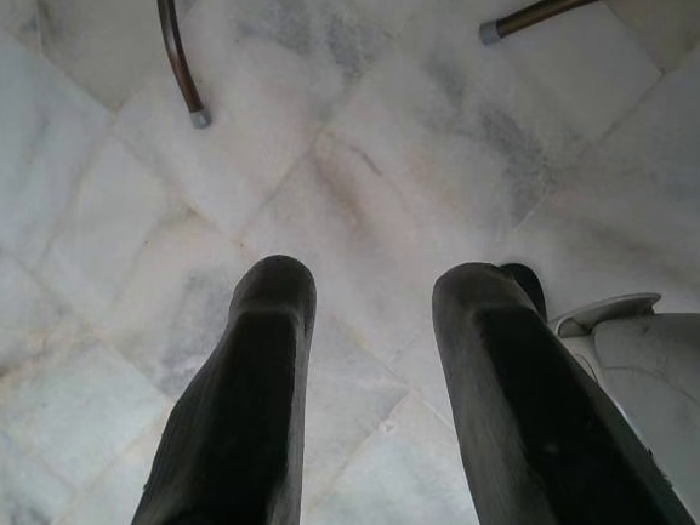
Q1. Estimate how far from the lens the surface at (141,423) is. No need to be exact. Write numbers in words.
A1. sixty-seven centimetres

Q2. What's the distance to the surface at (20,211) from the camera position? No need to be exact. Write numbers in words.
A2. seventy centimetres

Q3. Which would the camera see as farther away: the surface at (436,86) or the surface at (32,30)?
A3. the surface at (32,30)

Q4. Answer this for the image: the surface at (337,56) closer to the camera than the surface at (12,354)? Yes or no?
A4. yes

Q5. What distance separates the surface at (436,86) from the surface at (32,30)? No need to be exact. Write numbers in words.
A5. fifty-eight centimetres

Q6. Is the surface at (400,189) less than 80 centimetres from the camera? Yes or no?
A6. yes

